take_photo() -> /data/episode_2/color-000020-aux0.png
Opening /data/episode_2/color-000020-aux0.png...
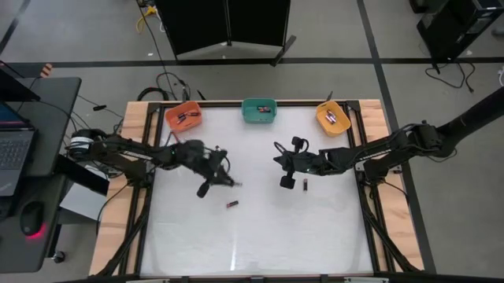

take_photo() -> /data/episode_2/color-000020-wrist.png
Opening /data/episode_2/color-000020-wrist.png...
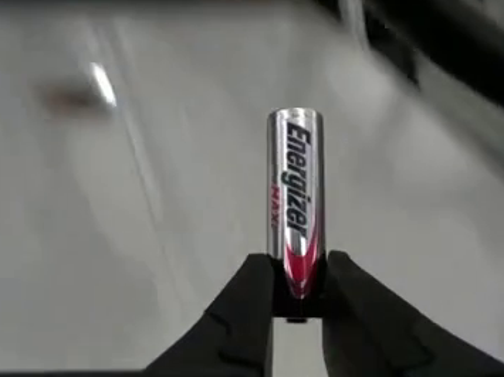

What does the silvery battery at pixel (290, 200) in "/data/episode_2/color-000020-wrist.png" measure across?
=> 0.5 in
